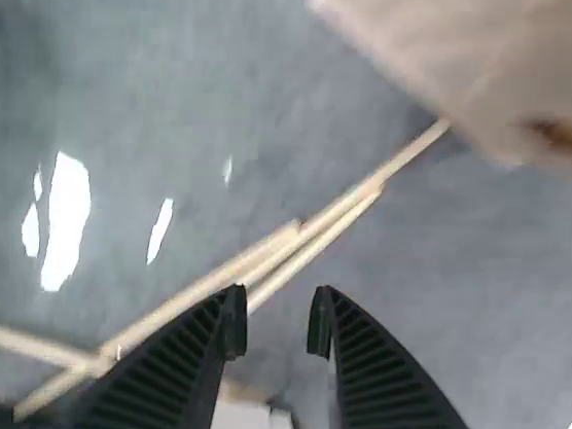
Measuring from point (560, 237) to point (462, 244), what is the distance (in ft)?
0.17

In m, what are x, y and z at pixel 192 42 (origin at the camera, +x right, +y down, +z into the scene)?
(-0.042, -0.078, 0.214)

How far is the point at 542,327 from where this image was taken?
9.92 inches

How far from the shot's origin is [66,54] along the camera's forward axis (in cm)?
21.3

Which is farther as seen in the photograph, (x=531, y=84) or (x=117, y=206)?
(x=117, y=206)

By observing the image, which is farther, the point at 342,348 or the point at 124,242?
the point at 124,242

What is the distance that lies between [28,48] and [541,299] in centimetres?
28.2

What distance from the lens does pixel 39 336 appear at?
0.24 metres

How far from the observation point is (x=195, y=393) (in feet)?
0.30

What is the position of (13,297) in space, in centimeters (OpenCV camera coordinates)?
(-14.0, 4.3, 23.8)

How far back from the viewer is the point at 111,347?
24.7 centimetres

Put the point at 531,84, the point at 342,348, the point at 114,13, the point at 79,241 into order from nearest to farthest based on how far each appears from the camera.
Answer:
the point at 342,348
the point at 531,84
the point at 114,13
the point at 79,241

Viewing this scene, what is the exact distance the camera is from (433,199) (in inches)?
9.20

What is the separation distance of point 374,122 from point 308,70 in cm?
4.0

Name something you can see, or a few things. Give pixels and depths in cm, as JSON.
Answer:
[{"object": "basket", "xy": [480, 62], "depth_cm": 15.2}]

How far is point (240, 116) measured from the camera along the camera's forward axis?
0.22 m

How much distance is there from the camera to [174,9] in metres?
0.21

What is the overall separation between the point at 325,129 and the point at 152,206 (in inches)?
3.66
